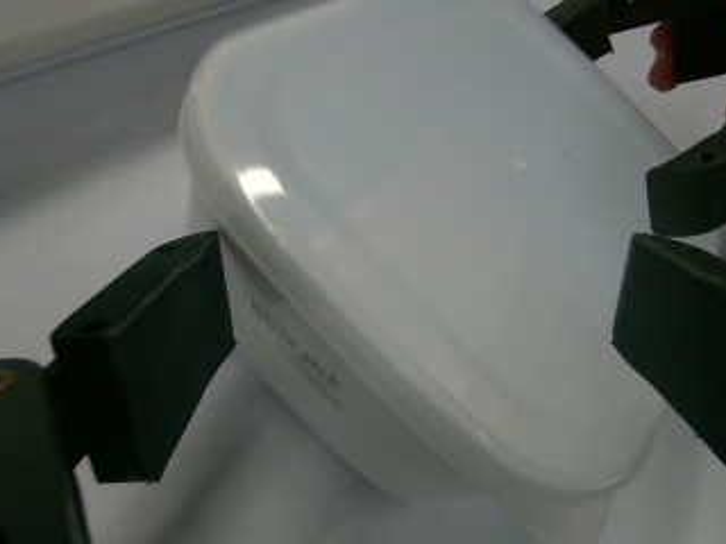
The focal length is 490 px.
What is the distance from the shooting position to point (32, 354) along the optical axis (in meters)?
0.13

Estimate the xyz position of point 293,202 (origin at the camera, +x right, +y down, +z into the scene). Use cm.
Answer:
(-1.2, -1.2, 8.5)

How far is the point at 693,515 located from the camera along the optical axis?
155 mm

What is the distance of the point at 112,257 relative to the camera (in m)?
0.15

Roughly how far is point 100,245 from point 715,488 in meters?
0.22

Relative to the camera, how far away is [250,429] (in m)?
0.13

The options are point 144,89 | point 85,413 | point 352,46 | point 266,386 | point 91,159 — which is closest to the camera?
point 85,413

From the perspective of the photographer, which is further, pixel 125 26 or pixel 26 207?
pixel 125 26

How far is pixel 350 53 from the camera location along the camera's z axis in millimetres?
112

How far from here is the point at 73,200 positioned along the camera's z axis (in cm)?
15.2

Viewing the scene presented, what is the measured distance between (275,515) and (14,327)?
8.1 centimetres

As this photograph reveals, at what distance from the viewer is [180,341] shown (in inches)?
3.19

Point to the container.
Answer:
[420,227]

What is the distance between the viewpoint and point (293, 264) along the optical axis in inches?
3.22

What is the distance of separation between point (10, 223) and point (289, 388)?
9.2 cm

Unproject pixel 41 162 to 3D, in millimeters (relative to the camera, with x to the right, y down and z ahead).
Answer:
(-98, -34, 156)

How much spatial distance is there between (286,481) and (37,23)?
162 mm

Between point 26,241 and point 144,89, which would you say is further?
point 144,89
